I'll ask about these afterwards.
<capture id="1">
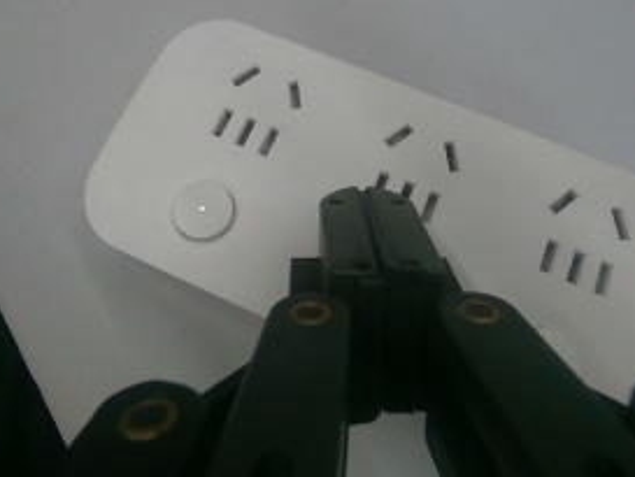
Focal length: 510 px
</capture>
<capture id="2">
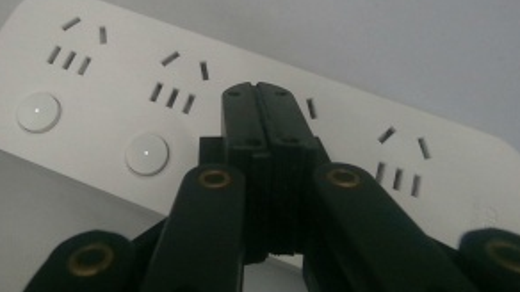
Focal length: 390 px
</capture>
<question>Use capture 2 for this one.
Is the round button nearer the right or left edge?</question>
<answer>left</answer>
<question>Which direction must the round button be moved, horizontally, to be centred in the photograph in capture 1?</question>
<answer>right</answer>
